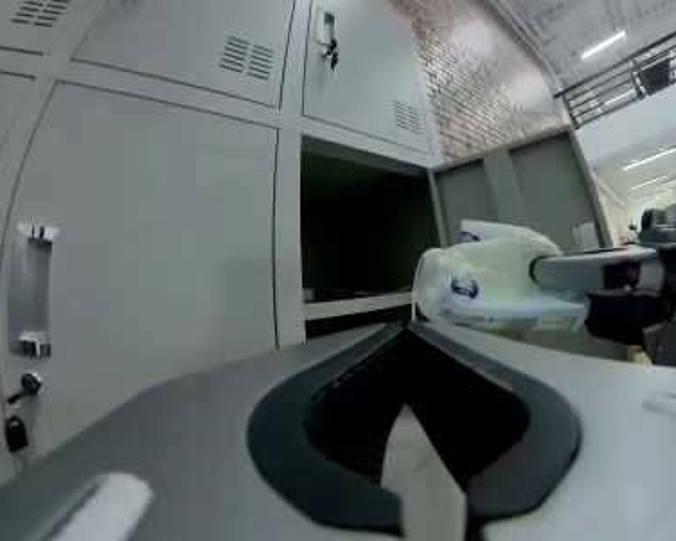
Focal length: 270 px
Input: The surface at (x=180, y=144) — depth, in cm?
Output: ~25.1 centimeters
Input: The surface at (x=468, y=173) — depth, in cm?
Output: ~39.8 centimeters
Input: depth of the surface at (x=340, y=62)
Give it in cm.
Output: ~36.7 centimeters
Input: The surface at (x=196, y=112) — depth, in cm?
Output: ~25.9 centimeters
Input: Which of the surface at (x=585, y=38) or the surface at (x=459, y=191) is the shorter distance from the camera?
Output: The surface at (x=459, y=191)
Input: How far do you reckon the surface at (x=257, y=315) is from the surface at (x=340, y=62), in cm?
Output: ~40.3 centimeters
